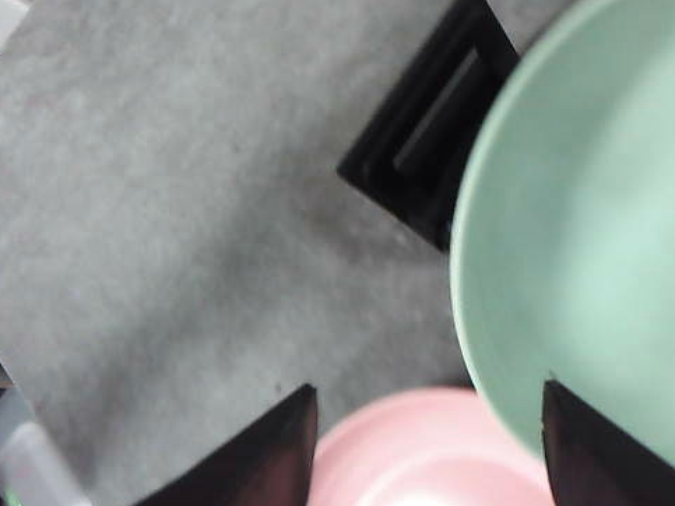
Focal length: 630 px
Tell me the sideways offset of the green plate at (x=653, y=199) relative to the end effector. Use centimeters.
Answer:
9.0 cm to the right
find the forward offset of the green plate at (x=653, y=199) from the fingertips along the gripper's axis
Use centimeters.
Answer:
14.0 cm
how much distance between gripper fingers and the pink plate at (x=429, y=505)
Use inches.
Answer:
9.3 in
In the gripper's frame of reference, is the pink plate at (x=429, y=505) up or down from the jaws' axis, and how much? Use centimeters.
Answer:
17.4 cm down
